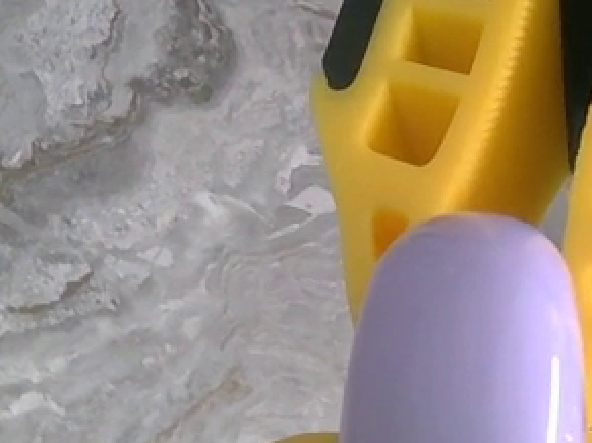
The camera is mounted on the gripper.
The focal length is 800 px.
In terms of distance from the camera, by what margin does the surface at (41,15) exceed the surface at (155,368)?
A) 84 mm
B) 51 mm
A) 84 mm
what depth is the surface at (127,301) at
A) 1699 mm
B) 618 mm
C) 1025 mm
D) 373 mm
D) 373 mm
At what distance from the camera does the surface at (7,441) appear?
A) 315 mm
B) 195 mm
A) 315 mm
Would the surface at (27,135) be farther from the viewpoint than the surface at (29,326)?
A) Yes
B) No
A) Yes
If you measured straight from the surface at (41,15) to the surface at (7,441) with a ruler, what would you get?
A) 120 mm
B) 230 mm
B) 230 mm
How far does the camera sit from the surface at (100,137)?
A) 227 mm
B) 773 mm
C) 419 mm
C) 419 mm
